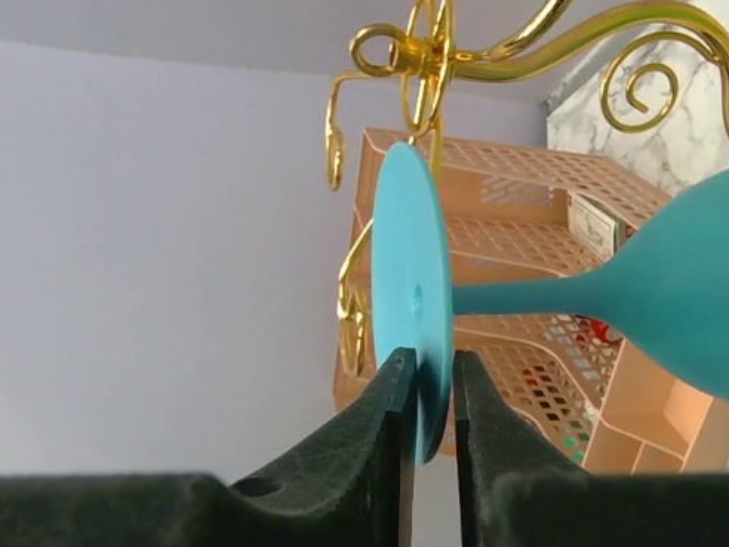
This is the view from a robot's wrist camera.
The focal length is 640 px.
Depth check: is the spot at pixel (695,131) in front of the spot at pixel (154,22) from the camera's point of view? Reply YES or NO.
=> YES
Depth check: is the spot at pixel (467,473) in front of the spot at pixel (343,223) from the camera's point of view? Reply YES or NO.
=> YES
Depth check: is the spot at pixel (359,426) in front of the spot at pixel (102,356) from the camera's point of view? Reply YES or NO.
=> YES
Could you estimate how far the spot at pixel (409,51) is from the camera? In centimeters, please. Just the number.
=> 22
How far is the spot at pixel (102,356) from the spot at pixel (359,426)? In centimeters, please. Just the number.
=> 72
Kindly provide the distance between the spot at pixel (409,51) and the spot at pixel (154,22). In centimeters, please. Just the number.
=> 63
